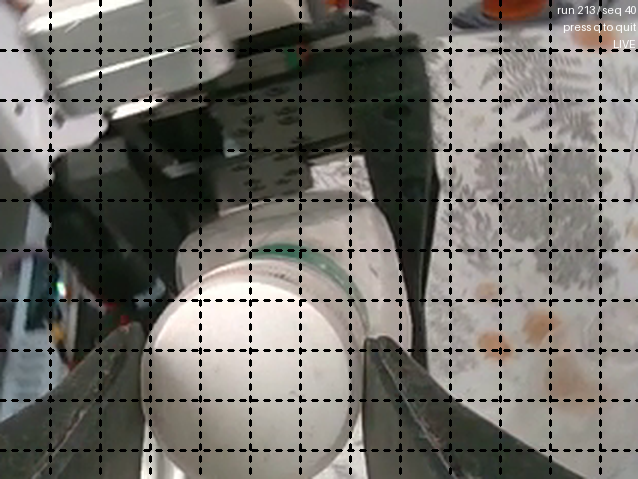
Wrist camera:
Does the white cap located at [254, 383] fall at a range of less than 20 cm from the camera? Yes.
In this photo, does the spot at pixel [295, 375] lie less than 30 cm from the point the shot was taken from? Yes.
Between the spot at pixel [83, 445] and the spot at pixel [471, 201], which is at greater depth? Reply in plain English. It's the spot at pixel [471, 201].
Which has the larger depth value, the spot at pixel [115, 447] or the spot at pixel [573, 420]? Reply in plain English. The spot at pixel [573, 420] is more distant.
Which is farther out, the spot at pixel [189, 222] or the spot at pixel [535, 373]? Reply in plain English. The spot at pixel [535, 373], by depth.
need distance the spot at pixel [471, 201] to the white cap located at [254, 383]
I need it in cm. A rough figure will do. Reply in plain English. I'd say 52 cm.
